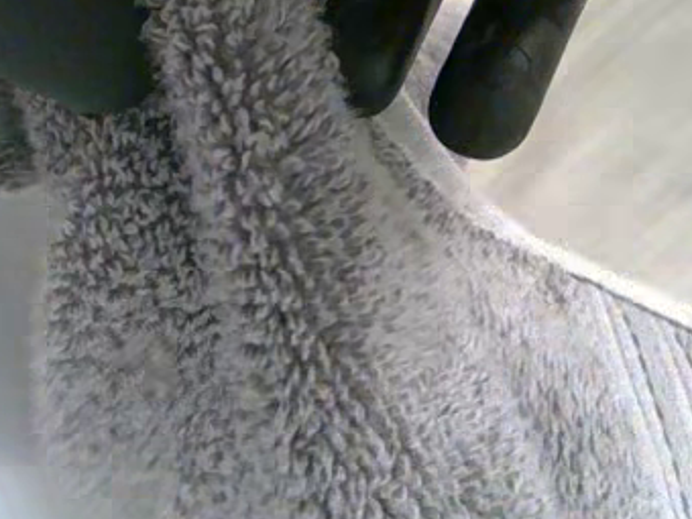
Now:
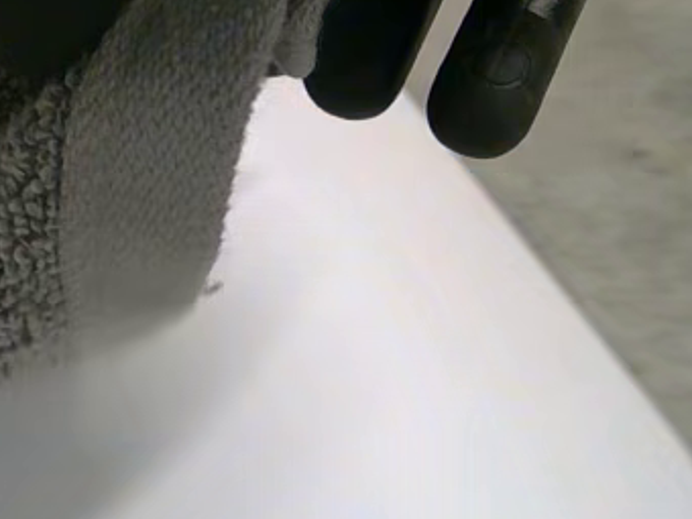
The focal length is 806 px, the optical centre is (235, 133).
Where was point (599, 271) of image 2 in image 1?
out of view
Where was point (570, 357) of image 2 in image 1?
out of view
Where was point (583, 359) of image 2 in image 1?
out of view
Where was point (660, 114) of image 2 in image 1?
out of view
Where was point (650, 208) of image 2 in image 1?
out of view
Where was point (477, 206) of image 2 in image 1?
out of view
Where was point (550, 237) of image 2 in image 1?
out of view
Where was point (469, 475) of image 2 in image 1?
out of view
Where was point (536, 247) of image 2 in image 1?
out of view
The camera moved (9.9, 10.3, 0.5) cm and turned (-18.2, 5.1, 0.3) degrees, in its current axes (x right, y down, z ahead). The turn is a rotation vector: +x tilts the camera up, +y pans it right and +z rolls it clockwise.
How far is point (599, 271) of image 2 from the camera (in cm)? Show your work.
Match in image 1: out of view, so can't triangulate
Depth by eye ~ 60.3 cm
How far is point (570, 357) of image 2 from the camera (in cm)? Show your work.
Match in image 1: out of view, so can't triangulate
Depth by eye ~ 56.7 cm
